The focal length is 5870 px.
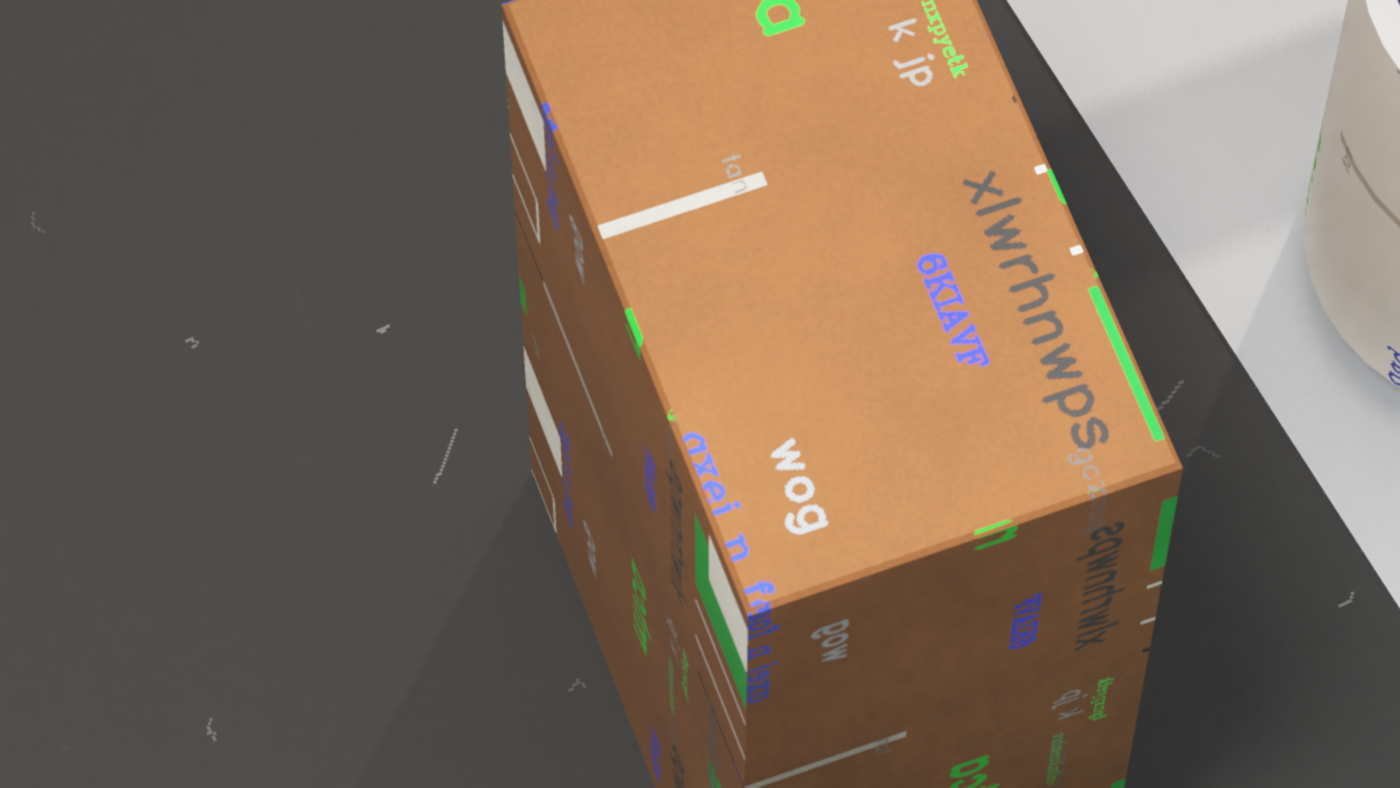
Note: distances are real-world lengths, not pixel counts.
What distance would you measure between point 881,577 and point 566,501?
0.156 meters

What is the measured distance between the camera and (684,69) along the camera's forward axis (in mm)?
822

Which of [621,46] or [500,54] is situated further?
[500,54]

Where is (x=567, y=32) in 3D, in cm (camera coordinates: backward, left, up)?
(-82.4, 1.9, 5.1)

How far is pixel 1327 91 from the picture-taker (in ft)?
3.294

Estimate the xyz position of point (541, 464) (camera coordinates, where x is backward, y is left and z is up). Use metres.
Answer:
(-0.958, 0.026, -0.012)

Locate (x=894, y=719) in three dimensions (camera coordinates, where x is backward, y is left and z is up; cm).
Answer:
(-84.4, -2.8, -4.7)

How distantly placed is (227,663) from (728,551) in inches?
7.45

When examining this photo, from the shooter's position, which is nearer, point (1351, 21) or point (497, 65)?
point (1351, 21)

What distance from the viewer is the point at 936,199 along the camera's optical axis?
2.668 ft

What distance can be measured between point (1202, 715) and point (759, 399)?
180 mm

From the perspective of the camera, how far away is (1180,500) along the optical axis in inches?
38.30

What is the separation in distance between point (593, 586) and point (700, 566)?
0.128m

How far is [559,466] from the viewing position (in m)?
0.936

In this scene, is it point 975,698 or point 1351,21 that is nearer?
point 975,698

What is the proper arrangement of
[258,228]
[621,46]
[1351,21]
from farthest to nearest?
[258,228] > [1351,21] > [621,46]

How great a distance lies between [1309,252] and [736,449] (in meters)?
0.209

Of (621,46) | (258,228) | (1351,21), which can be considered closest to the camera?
(621,46)

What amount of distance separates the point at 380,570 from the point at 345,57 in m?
0.096

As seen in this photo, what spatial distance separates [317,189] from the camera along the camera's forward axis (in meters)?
0.997

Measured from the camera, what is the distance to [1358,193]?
0.937 m

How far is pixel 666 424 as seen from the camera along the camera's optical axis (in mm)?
804

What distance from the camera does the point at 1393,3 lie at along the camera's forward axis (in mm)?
894
